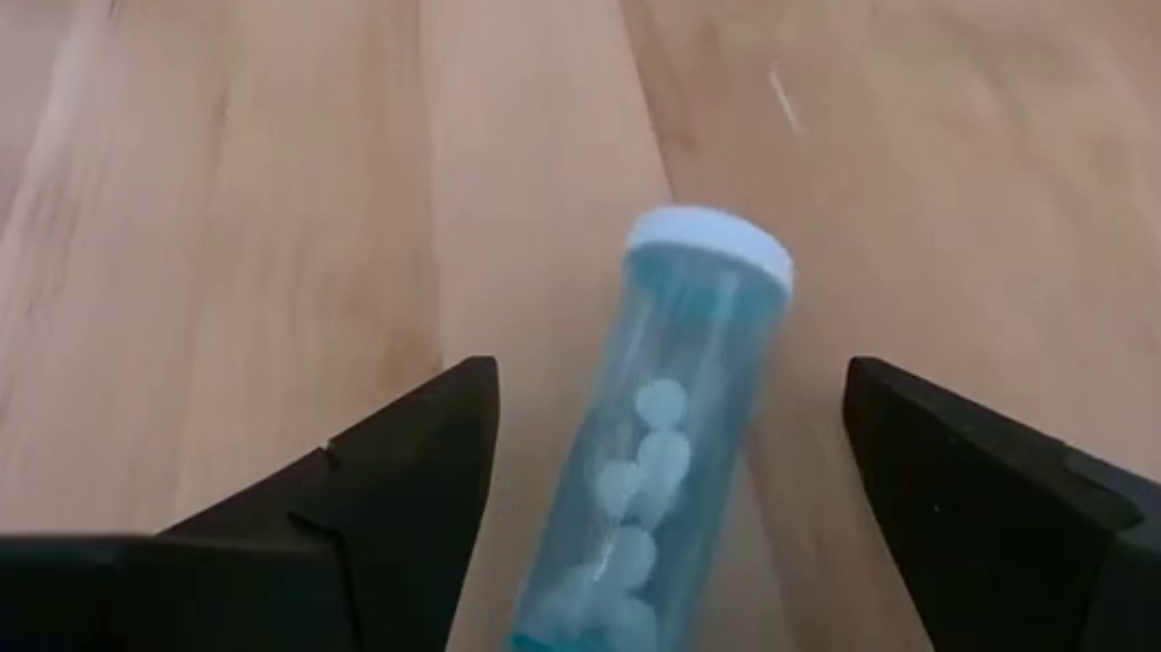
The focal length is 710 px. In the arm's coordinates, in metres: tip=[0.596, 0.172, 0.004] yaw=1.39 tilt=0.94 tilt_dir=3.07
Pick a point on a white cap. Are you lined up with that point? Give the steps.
White cap: pixel (714, 242)
Spot straight below the gripper: (682, 378)
Error right in the image ≈ 0.006 m
Error up in the image ≈ 0.015 m
Image right, in the arm's axes = (cos(yaw), sin(yaw)) = (cos(1.39), sin(1.39)) = (0.180, 0.984)
Image up, in the arm's axes = (-sin(yaw), cos(yaw)) = (-0.984, 0.180)
Move = error right × image right + error up × image up = 0.006 × (0.180, 0.984) + 0.015 × (-0.984, 0.180) = (-0.014, 0.009) m
Target = tip + move = (0.596, 0.172) + (-0.014, 0.009) = (0.582, 0.181) m
Distance to move = √((-0.014)² + 0.009²) = 0.017 m
Lined up (within 0.02 m)? 0.017 < 0.02, so yes
